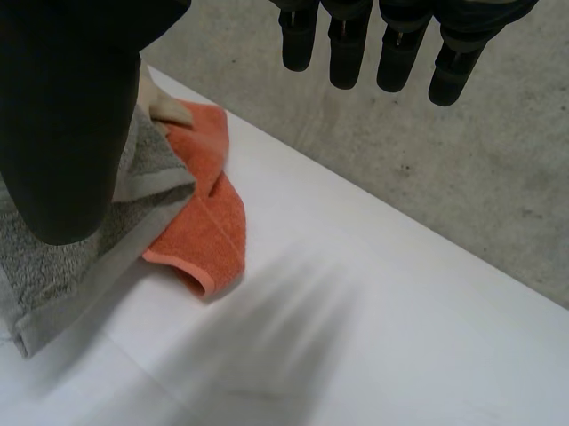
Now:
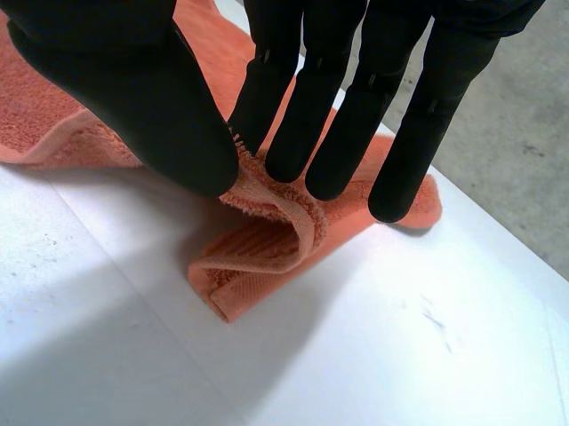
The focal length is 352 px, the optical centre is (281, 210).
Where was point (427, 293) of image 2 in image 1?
[489, 406]
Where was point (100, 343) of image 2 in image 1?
out of view
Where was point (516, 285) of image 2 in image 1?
[555, 357]
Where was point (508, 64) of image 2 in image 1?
[492, 145]
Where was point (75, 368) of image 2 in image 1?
out of view
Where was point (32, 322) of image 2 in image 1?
out of view
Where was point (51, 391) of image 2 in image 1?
out of view
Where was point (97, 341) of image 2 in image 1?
out of view
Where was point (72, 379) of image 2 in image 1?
out of view
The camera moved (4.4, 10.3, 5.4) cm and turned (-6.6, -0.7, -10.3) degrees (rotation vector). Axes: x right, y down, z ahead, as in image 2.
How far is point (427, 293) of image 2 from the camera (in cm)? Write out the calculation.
In image 1: (489, 406)
Lens distortion: small
Without the rotation = (489, 406) rotated by (6.6, 0.7, 10.3) degrees = (449, 389)
Parallax in y = 389 - 293 = 96 px
Pixels from centre = 389 - 210 = 179 px
Depth = (focal length * move down - pixels from centre * move ahead) / parallax = (352 * 10.3 - 179 * 5.4) / 96 = (3625.6 - 966.6) / 96 = 2659 / 96 = 27.7 cm
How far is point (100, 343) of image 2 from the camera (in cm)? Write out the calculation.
In image 1: out of view, so can't triangulate
Depth by eye: about 12.1 cm
